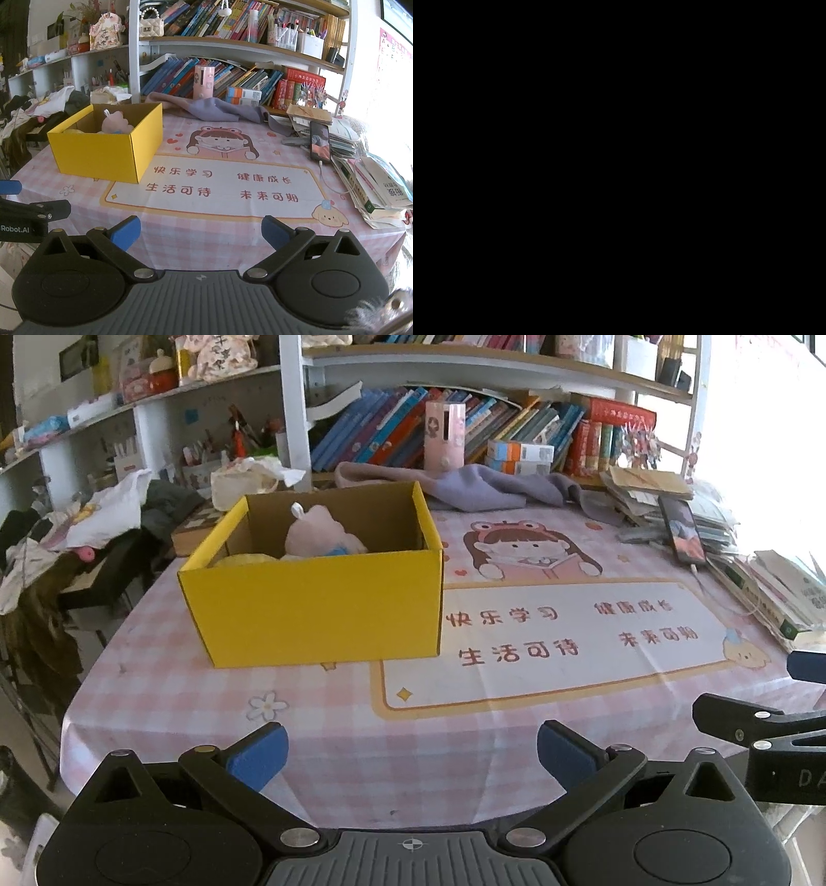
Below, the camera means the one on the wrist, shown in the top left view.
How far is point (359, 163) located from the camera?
0.422 metres

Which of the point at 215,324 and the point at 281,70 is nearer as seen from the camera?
the point at 215,324

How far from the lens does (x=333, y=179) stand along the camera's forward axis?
1.491 ft

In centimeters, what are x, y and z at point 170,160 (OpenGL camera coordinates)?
(-7.6, 2.9, -48.3)

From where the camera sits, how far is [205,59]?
0.748 metres

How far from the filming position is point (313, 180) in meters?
0.446

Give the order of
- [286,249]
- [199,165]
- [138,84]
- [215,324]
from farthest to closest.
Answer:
1. [138,84]
2. [199,165]
3. [286,249]
4. [215,324]

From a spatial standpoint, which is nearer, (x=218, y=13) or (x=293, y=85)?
(x=218, y=13)

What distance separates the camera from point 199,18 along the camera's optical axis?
0.626 metres

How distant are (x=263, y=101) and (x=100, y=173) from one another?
0.731 metres

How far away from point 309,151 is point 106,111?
616mm

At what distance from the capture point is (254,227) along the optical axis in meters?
0.325

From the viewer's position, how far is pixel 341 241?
6.9 cm

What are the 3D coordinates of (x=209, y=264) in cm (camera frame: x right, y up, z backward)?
(1.8, -18.5, -35.1)

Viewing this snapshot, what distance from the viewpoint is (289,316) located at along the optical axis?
0.117 ft

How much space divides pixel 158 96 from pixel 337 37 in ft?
2.830

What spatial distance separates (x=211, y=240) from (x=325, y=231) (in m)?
0.229

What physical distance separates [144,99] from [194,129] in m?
0.333

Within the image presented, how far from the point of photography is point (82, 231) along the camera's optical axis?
378 millimetres

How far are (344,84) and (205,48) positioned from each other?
69.2cm

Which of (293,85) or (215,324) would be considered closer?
(215,324)

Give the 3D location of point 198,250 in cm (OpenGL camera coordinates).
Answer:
(-0.3, -14.5, -33.5)

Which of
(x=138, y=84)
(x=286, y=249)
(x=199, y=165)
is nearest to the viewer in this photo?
(x=286, y=249)
